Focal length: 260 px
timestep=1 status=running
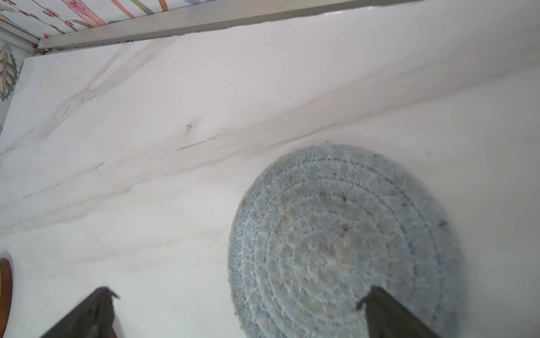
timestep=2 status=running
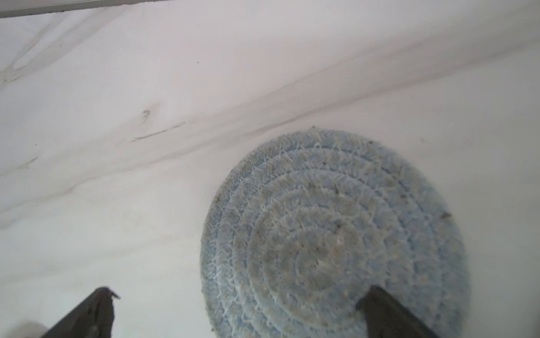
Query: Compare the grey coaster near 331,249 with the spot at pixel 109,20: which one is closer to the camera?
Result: grey coaster near 331,249
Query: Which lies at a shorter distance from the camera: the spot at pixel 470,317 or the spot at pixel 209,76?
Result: spot at pixel 470,317
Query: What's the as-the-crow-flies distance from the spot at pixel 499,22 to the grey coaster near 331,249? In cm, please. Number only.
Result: 10.6
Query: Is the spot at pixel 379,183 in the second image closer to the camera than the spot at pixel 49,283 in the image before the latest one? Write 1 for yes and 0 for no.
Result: 1
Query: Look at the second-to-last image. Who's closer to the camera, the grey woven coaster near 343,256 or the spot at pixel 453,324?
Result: spot at pixel 453,324
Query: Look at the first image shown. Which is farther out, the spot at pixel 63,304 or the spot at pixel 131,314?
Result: spot at pixel 63,304
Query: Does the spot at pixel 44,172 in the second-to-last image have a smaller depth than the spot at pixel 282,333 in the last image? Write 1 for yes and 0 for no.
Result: 0
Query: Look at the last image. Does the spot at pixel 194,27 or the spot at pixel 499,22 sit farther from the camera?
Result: spot at pixel 194,27
